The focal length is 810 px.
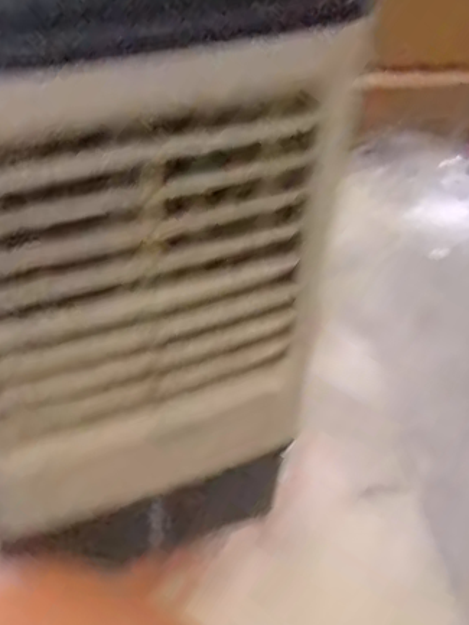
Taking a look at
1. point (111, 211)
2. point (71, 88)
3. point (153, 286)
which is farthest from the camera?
point (153, 286)

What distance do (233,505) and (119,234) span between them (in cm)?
48.5

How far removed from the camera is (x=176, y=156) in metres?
0.620

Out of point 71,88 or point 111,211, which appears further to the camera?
point 111,211

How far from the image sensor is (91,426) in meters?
0.798

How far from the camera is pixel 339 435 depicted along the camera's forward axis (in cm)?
143.1

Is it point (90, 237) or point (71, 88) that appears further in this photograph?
point (90, 237)

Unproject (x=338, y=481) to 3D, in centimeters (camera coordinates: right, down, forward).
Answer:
(17.9, 29.3, 141.4)

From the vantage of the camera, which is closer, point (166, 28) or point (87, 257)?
point (166, 28)

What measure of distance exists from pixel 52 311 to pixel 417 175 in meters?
1.322

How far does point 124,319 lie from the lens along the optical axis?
73.1 cm

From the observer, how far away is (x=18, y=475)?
2.562 ft

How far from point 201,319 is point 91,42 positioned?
292 mm

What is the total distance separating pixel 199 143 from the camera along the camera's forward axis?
61.7 cm

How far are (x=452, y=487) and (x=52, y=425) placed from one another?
89.7 cm

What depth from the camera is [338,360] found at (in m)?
1.542

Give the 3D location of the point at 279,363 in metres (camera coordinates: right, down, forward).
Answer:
(0.048, 0.055, 0.885)

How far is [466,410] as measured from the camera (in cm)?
160.9

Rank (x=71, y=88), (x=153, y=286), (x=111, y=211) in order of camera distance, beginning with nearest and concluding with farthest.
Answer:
(x=71, y=88) → (x=111, y=211) → (x=153, y=286)

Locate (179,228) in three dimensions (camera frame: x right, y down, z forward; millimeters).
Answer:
(-46, -70, 678)

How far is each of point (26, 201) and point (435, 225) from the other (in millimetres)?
1523

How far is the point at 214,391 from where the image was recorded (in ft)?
2.836

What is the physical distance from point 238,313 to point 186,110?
0.258 metres
